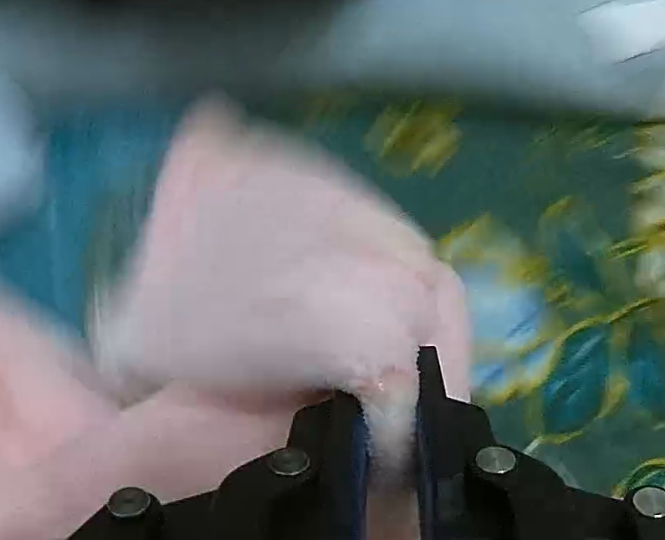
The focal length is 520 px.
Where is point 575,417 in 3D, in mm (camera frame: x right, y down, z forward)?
(116, 74, 223)

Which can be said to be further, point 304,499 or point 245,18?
point 245,18

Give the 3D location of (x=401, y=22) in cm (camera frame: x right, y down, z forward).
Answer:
(3.3, -12.5, 23.5)

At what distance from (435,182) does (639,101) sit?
0.453 feet

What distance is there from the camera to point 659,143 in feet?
0.868

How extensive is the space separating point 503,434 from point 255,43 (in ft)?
0.747

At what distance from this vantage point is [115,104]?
0.865 feet

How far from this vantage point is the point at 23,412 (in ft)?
0.706

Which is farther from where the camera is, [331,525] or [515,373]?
[515,373]

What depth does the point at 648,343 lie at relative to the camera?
0.231m

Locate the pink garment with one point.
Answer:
(259, 275)

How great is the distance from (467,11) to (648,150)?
0.142 meters

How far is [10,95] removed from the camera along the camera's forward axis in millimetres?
240

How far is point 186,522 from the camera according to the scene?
75 mm

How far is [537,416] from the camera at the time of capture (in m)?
0.224

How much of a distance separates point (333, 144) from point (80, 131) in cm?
15.1

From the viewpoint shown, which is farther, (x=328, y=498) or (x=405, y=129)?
(x=405, y=129)

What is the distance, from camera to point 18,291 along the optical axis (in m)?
0.245
